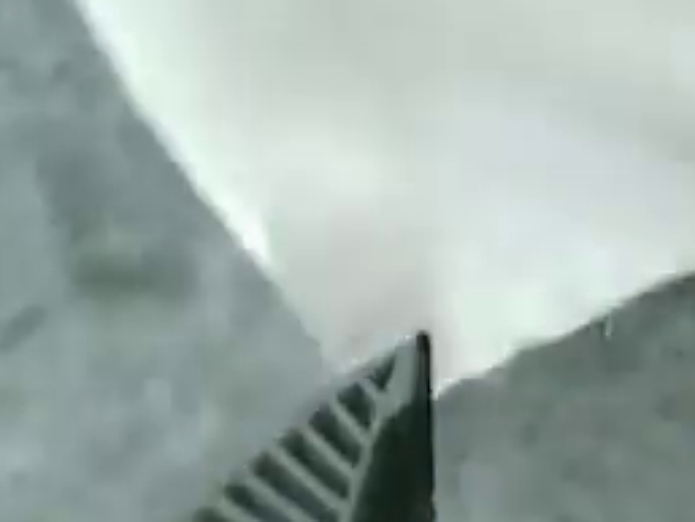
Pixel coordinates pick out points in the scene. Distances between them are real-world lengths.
Euclidean distance the point at (580, 239) to the point at (44, 315):
6.6 cm
Euclidean distance the point at (333, 52) to the point at (612, 52):
3.2 cm
distance between the point at (150, 225) and the point at (498, 93):
4.5 cm
the point at (44, 315) range from camera:
15.9 cm
depth reading for the point at (498, 93):
14.2 cm
extra depth of the point at (120, 409) over the point at (612, 52):
2.7 cm
